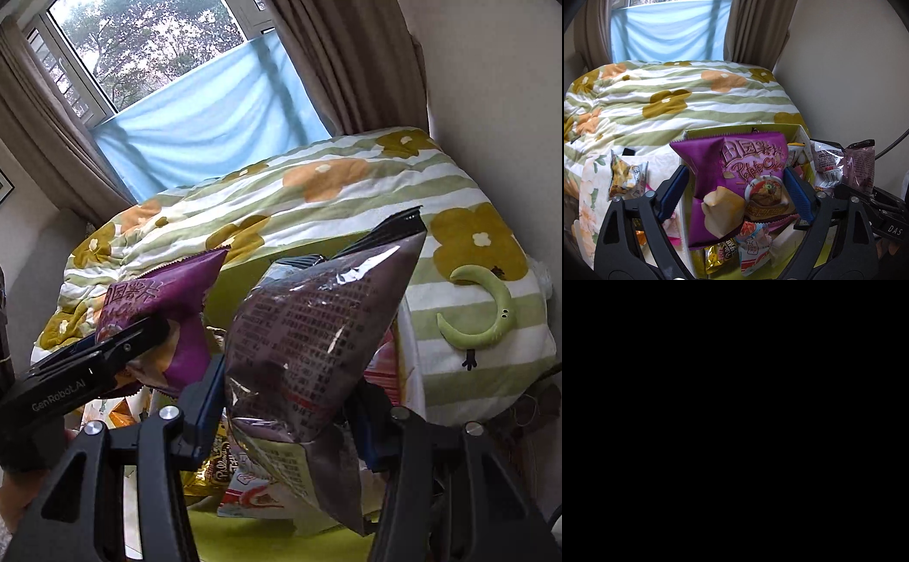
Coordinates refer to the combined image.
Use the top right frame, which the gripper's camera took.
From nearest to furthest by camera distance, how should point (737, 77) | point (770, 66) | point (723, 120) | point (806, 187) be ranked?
point (806, 187) → point (723, 120) → point (737, 77) → point (770, 66)

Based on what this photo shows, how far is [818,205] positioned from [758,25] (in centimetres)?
136.8

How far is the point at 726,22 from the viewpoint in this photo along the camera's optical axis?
1.005m

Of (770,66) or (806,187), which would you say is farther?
(770,66)

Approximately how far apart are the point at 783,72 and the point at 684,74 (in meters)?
0.908

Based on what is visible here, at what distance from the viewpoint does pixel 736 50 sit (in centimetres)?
112.1

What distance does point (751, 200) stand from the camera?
9.3 cm

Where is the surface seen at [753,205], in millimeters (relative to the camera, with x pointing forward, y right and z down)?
(94, 13, 59)

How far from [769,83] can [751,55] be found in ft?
1.562

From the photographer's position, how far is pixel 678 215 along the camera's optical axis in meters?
0.233

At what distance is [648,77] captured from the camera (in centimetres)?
76.2

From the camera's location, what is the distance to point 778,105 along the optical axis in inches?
33.23

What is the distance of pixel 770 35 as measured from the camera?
1.019 m

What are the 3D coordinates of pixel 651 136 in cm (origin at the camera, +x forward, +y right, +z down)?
(52.6, -39.5, 2.0)

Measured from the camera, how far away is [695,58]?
1227mm

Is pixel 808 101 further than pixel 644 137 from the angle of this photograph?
Yes

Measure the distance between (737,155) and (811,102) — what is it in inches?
38.73
